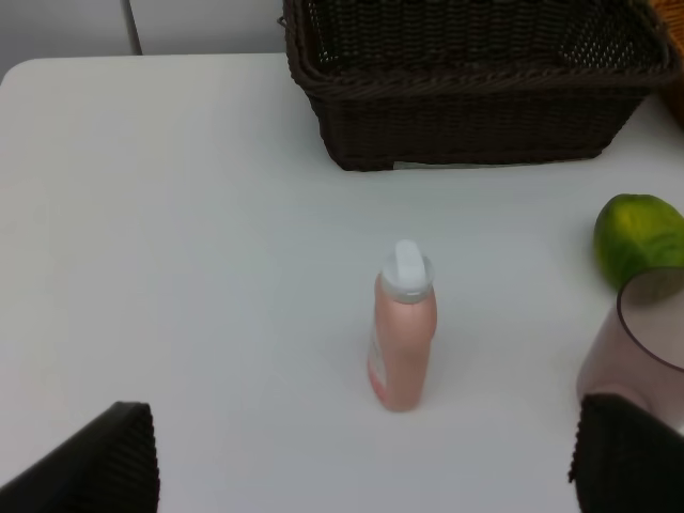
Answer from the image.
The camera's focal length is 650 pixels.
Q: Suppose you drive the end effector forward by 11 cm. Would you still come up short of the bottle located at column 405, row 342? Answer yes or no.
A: Yes
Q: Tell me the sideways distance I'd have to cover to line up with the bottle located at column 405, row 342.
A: 2.9 cm to the right
